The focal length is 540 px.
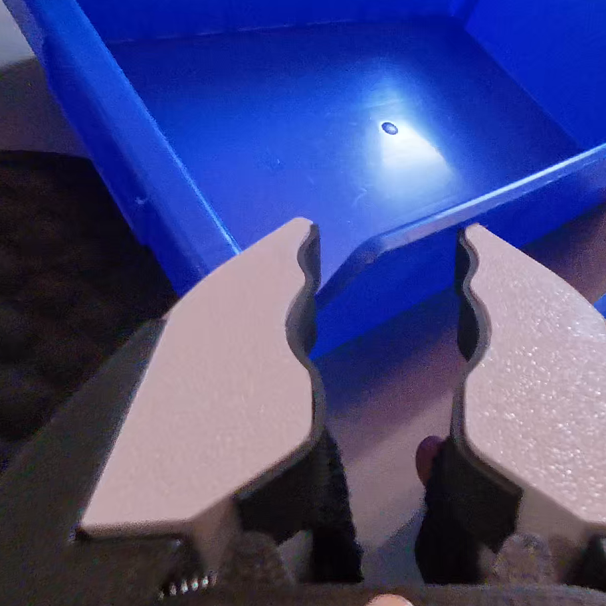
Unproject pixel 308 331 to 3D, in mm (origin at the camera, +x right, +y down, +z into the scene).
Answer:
(2, 5, 107)

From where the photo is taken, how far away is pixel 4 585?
65mm

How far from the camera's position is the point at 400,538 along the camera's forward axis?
18.1cm

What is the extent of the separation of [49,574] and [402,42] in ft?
1.099

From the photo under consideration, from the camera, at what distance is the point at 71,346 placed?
172 mm

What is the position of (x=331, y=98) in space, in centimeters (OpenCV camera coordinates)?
(1.7, -11.1, 27.9)

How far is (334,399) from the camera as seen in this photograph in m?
0.201

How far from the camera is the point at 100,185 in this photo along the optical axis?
0.203 m

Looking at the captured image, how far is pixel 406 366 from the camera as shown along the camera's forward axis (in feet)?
0.701

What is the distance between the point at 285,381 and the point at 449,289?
17.0 centimetres

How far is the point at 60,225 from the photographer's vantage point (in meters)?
0.191

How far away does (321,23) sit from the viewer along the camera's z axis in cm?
30.7

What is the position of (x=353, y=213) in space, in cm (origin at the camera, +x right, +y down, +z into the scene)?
(2.5, -4.3, 24.3)

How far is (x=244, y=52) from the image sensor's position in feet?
0.919
